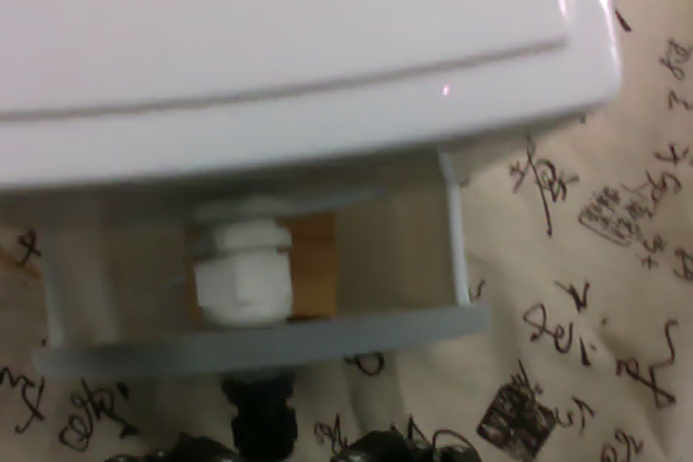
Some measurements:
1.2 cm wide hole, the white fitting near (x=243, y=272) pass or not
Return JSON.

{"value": false}

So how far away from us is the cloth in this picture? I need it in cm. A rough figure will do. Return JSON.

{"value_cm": 33}

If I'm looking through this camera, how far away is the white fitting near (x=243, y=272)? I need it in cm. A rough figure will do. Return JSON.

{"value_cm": 17}

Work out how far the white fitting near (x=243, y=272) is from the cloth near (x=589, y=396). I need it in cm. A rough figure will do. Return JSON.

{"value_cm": 23}

